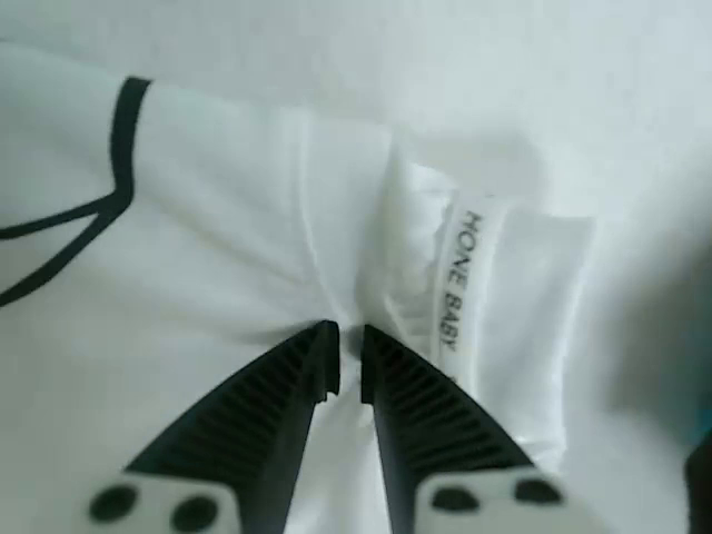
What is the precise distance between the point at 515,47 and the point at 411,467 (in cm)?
8.7

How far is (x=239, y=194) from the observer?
11.3cm

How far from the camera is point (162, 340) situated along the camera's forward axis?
0.418 feet

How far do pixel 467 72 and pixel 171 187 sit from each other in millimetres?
70

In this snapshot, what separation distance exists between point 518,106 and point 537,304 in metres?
0.05

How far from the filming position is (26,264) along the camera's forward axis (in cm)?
12.0

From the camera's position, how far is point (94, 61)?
0.11m

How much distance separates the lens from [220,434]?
0.301 feet

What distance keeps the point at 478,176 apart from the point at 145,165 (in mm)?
75

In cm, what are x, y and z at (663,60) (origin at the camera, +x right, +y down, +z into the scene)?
(6.4, -4.4, 10.8)

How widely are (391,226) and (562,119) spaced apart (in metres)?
0.04

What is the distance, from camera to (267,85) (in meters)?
0.11

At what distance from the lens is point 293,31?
0.10 metres

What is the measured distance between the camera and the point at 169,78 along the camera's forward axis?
10.8 cm

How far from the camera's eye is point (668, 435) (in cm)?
13.4

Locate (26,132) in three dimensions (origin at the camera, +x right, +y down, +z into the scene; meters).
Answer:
(-0.075, -0.030, 0.110)

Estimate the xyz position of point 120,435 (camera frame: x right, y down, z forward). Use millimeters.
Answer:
(-65, 45, 134)

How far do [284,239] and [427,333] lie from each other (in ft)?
0.14
